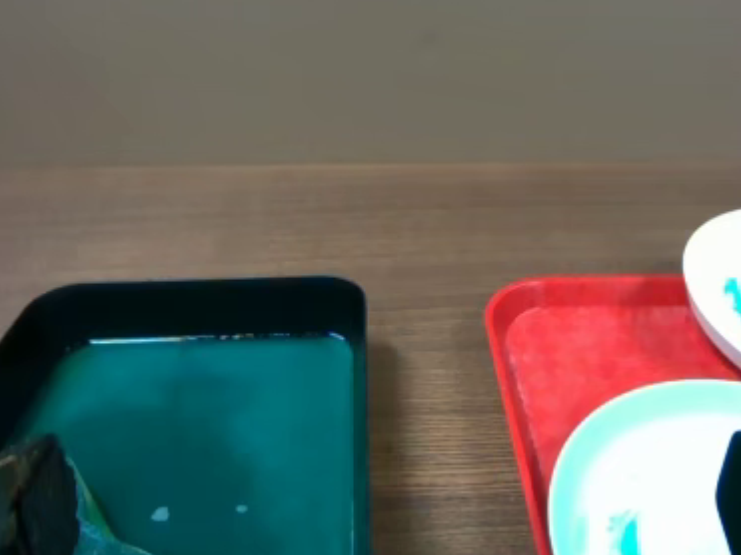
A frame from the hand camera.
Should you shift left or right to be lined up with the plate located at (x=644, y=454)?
Right
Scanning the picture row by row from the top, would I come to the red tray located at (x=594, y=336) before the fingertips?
Yes
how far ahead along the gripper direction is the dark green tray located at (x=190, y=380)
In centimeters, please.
21.3 cm
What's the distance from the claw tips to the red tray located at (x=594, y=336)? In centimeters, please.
31.6 cm
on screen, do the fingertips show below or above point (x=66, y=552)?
Above
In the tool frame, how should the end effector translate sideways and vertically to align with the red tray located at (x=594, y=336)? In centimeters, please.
11.7 cm right, then 15.1 cm down
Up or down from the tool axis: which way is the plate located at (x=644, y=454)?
Down
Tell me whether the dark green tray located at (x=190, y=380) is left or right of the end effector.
Left
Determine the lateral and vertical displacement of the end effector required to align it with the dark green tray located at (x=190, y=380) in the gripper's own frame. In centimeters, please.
11.4 cm left, then 15.2 cm down
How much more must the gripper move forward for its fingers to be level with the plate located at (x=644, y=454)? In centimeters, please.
16.1 cm
